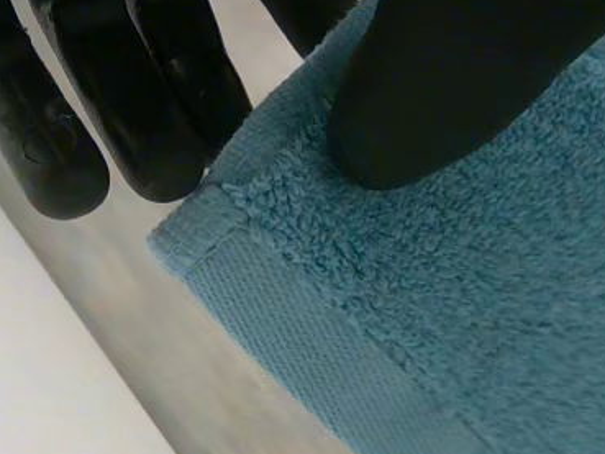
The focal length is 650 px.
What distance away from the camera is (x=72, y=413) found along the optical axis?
0.502 m

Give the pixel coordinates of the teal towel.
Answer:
(530, 353)

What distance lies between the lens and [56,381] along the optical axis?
1.717 feet

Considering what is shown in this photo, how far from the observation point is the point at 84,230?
2.437 ft

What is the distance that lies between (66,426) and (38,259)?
311mm

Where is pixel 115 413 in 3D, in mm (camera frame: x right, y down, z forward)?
(-169, 169, 572)

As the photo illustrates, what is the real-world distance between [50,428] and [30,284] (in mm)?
233

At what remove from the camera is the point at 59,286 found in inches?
28.31

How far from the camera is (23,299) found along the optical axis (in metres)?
0.601

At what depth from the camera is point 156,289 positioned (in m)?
0.686

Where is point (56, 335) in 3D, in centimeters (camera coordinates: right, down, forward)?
(-23.6, 10.4, 60.1)

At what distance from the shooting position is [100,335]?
2.245 ft

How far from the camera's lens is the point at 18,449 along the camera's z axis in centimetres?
40.0
